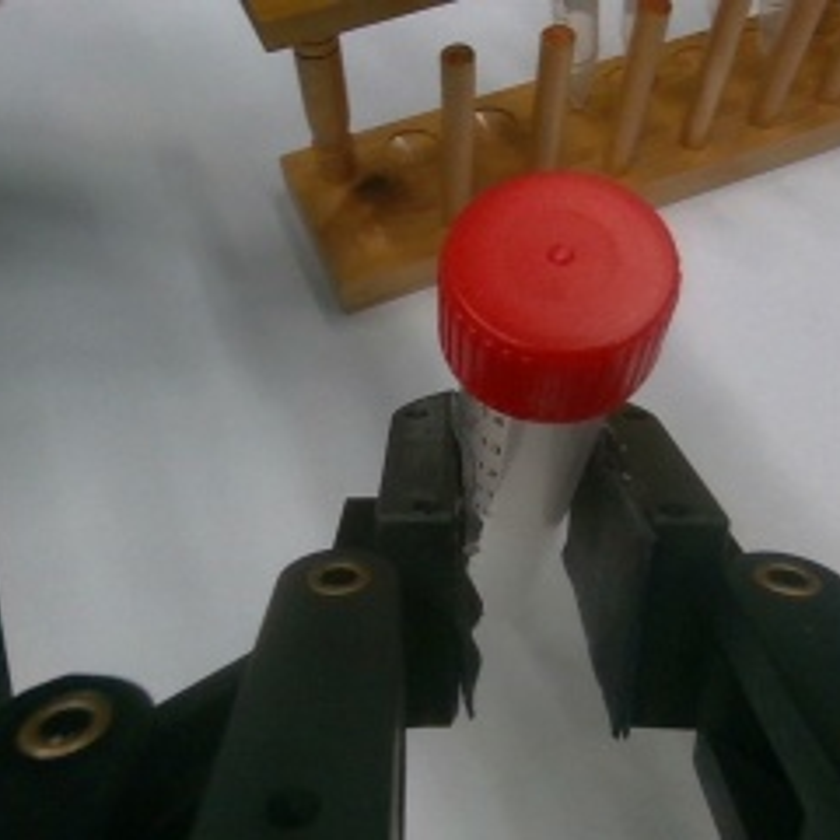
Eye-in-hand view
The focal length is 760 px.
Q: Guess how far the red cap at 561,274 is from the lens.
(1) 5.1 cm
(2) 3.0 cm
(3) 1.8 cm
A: 1
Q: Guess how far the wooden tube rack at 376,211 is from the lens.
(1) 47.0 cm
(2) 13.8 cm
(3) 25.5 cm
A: 3
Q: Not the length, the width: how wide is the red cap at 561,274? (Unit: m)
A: 0.016 m
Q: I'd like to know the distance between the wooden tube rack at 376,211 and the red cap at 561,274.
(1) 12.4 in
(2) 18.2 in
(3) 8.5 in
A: 3
